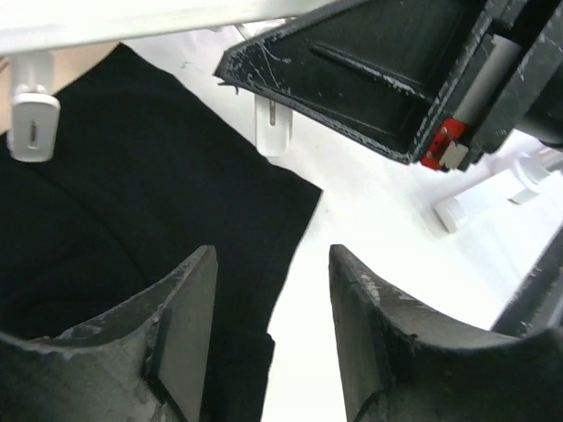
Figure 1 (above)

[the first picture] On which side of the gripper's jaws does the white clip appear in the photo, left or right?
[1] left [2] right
[1] left

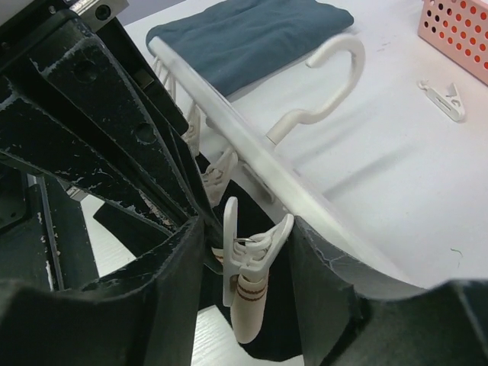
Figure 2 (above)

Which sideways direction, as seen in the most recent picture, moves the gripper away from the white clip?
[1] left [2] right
[1] left

